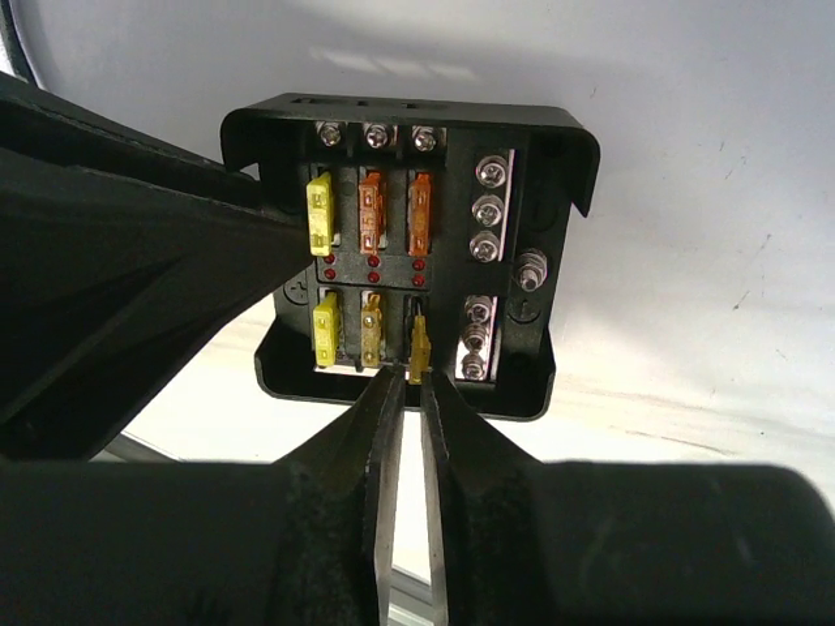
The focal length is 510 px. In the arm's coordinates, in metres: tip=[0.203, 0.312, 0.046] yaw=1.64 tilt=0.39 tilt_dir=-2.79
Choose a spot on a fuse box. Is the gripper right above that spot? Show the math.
Fuse box: pixel (433, 205)
Where the gripper would land: (401, 378)
Error right in the picture: about 0.010 m
Error up in the picture: about 0.051 m
Picture right, in the arm's axes = (cos(yaw), sin(yaw)) = (cos(1.64), sin(1.64)) = (-0.069, 0.998)
Picture up, in the arm's axes = (-sin(yaw), cos(yaw)) = (-0.998, -0.069)
Move = error right * picture right + error up * picture up = 0.010 * (-0.069, 0.998) + 0.051 * (-0.998, -0.069) = (-0.052, 0.006) m
Goal = tip + move = (0.203, 0.312) + (-0.052, 0.006) = (0.151, 0.318) m
Distance to move = sqrt((-0.052)^2 + 0.006^2) = 0.052 m
Lined up (within 0.02 m)? 0.052 >= 0.02, so no
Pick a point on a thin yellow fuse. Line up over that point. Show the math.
Thin yellow fuse: pixel (320, 194)
Where the gripper would land: (401, 378)
Error right in the picture: about -0.018 m
Error up in the picture: about 0.054 m
Picture right, in the arm's axes = (cos(yaw), sin(yaw)) = (cos(1.64), sin(1.64)) = (-0.069, 0.998)
Picture up, in the arm's axes = (-sin(yaw), cos(yaw)) = (-0.998, -0.069)
Move = error right * picture right + error up * picture up = -0.018 * (-0.069, 0.998) + 0.054 * (-0.998, -0.069) = (-0.053, -0.022) m
Goal = tip + move = (0.203, 0.312) + (-0.053, -0.022) = (0.150, 0.290) m
Distance to move = sqrt((-0.053)^2 + (-0.022)^2) = 0.057 m
Already lined up (within 0.02 m)? 0.057 >= 0.02, so no
